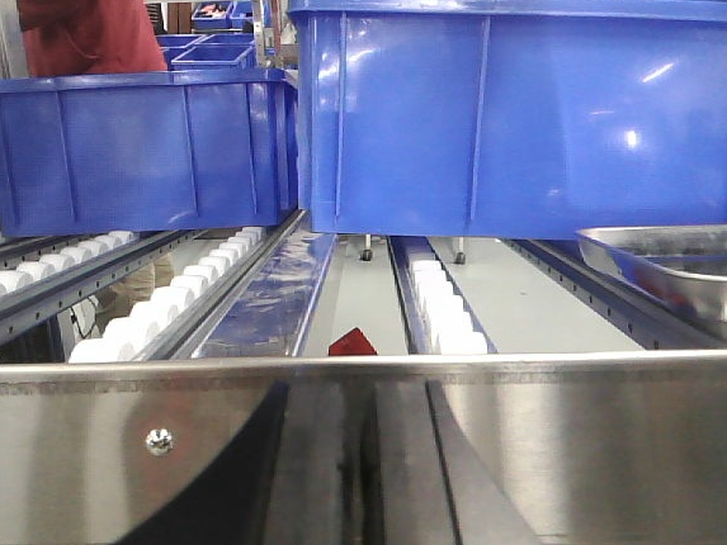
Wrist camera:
**Question:** In this picture, how far from the camera is the shiny steel rail near (614, 444)?
**Answer:** about 8.6 in

**Question:** Which one's further back, pixel (459, 94) or pixel (20, 235)?
**Answer:** pixel (20, 235)

**Question:** Find the distance between pixel (673, 28) and the camera.
**Answer:** about 17.1 in

**Question:** In this image, which is closer: pixel (327, 469) or pixel (553, 25)?
**Answer:** pixel (327, 469)

**Question:** From this vantage point, how far off is pixel (674, 232)?
**Answer:** about 17.1 in

**Question:** For this image, determine the depth of pixel (196, 505).
**Answer:** about 2.9 in

